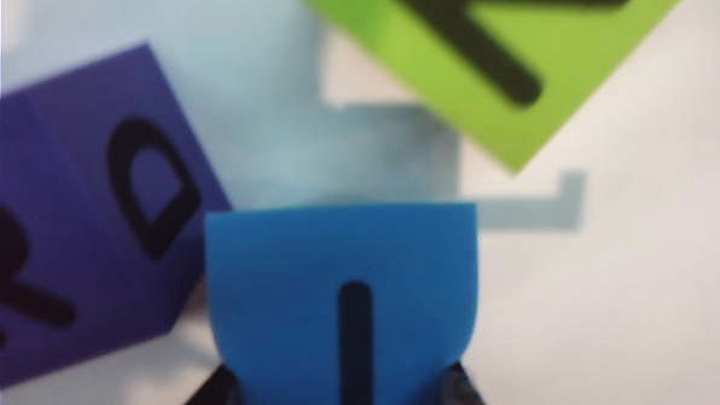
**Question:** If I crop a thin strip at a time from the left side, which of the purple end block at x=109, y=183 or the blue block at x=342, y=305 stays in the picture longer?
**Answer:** the blue block

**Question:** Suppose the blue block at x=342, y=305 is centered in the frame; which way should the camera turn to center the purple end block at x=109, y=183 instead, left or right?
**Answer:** left

